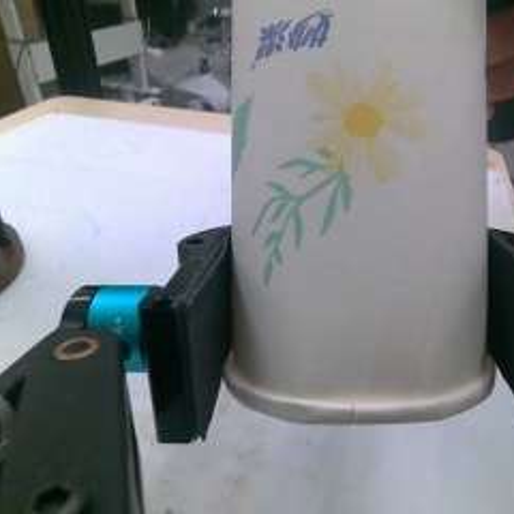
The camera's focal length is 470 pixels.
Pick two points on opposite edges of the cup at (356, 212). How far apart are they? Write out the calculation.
Actual span ~ 5.0 cm
Endpoints: (232, 212), (485, 212)
Span in pixels = 485 - 232 = 253 px
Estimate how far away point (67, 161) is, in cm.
42.2
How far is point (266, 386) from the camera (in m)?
0.087
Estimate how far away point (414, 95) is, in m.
0.081
